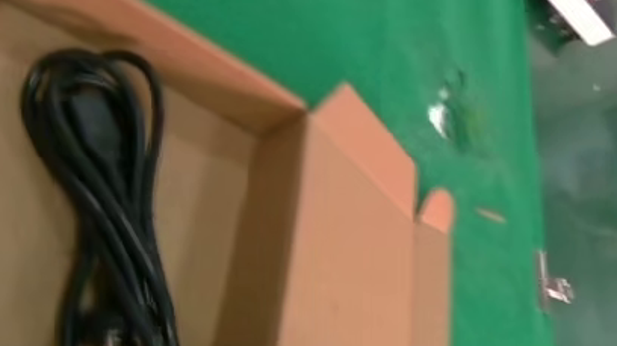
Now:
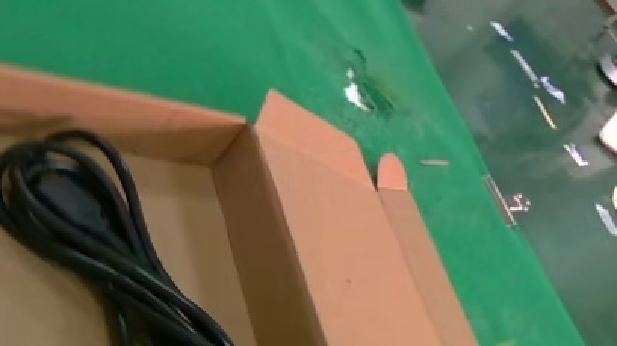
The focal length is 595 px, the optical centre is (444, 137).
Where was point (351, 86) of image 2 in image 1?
[438, 107]
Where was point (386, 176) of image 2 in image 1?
[431, 210]
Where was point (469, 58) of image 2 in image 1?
[584, 115]
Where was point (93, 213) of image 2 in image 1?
[108, 142]
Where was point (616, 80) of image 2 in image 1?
out of view
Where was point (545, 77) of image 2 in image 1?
out of view
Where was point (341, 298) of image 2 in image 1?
[316, 325]
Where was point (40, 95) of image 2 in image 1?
[113, 10]
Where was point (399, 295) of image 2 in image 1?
[387, 341]
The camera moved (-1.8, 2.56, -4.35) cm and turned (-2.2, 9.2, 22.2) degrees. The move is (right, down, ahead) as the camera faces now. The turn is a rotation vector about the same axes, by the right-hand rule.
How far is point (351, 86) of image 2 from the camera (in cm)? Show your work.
Match in image 1: (438, 107)
Lens distortion: small
With the camera's turn undone = (438, 107) rotated by (2.2, -9.2, -22.2) degrees = (328, 107)
Shift in x = 328 - 351 = -23 px
Pixels from centre = 328 - 444 = -116 px
Depth = (focal length * move right - pixels from centre * move ahead) / shift = (595 * (-1.8) - (-116) * (-4.35)) / (-23) = (-1071 - 504.6) / (-23) = -1575.6 / (-23) = 68.5 cm
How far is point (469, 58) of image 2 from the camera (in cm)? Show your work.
Match in image 1: (584, 115)
Lens distortion: small
With the camera's turn undone = (584, 115) rotated by (2.2, -9.2, -22.2) degrees = (466, 61)
Shift in x = 466 - 469 = -3 px, too small to triangulate
Estimated depth ≈ 346.1 cm
